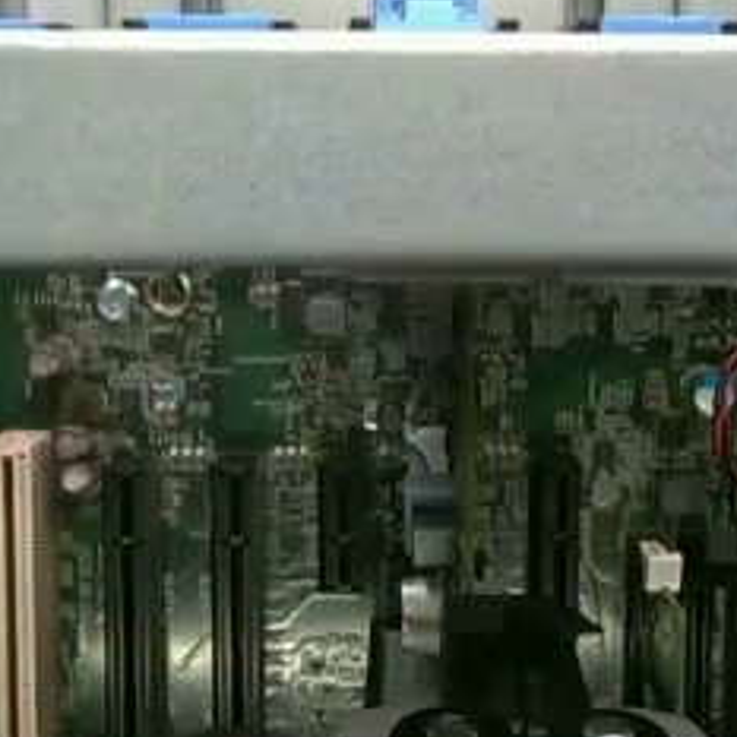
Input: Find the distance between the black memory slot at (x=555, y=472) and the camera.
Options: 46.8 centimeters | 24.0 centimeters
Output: 24.0 centimeters
